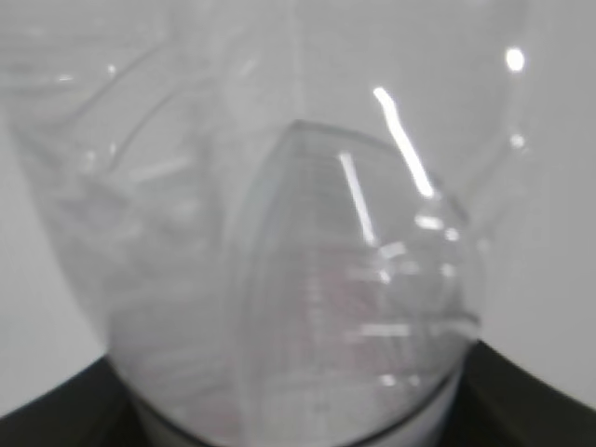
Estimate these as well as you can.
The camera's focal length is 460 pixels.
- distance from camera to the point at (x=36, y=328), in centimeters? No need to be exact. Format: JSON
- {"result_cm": 31}
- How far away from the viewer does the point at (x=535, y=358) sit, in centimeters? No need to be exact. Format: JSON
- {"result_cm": 27}
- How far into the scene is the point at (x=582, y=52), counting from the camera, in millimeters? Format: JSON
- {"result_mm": 325}
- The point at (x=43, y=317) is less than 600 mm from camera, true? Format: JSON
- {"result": true}
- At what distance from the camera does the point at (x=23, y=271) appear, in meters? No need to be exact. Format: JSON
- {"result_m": 0.30}
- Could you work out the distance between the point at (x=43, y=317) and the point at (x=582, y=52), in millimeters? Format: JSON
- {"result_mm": 419}
